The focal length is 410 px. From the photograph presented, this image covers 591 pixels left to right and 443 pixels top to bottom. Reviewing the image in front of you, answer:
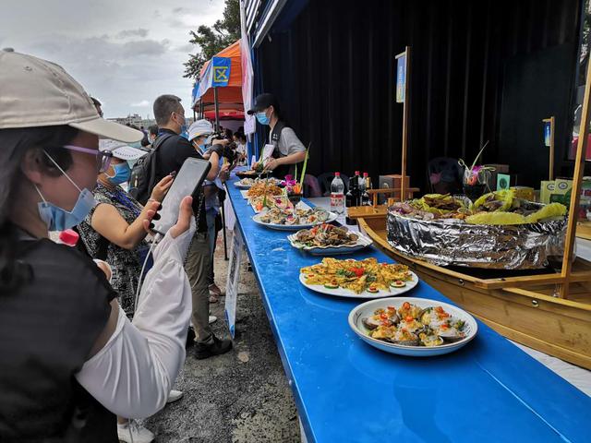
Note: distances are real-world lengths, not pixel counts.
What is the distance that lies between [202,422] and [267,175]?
263 cm

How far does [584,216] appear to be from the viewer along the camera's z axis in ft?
8.92

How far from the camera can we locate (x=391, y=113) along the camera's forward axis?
21.0 ft

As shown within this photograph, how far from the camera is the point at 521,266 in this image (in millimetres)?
1786

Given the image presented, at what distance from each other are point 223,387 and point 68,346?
220cm

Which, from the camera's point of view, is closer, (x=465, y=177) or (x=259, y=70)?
(x=465, y=177)

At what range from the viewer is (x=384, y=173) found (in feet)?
21.6

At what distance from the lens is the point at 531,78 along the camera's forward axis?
5809mm

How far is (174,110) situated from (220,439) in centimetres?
213

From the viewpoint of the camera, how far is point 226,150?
390 cm

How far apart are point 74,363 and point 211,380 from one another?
2259 millimetres

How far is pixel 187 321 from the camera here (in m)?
1.03

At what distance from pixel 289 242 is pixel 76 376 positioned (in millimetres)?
1514

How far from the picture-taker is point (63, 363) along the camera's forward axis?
689mm

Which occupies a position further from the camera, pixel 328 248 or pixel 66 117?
pixel 328 248

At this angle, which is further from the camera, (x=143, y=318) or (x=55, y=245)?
(x=143, y=318)

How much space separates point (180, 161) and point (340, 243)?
1252 millimetres

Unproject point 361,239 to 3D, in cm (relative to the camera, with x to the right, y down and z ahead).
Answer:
(32, 9, 202)

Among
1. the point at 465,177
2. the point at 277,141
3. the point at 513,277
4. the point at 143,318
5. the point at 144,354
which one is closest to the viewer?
the point at 144,354

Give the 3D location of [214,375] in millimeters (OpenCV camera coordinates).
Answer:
(-560, 1066, 2848)

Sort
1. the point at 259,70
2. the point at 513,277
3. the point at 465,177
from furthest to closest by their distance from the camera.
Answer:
the point at 259,70, the point at 465,177, the point at 513,277

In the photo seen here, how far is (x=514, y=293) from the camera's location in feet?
4.92

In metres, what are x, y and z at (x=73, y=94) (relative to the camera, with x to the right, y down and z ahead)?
(-0.44, -0.25, 0.82)
